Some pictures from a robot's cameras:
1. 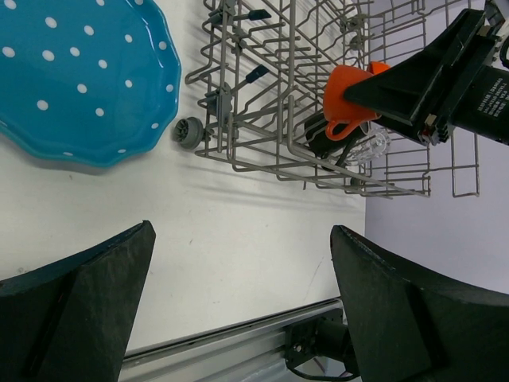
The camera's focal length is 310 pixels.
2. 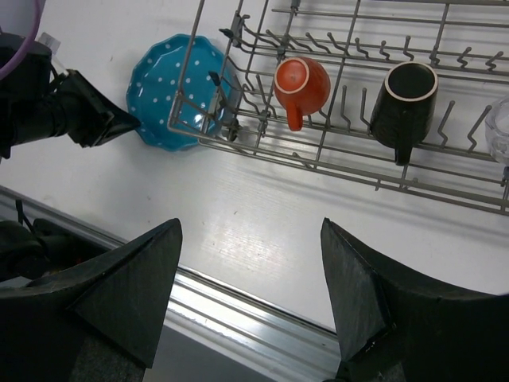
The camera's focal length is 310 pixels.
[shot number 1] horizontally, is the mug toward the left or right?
Right
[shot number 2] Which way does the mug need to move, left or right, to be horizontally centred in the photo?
Left
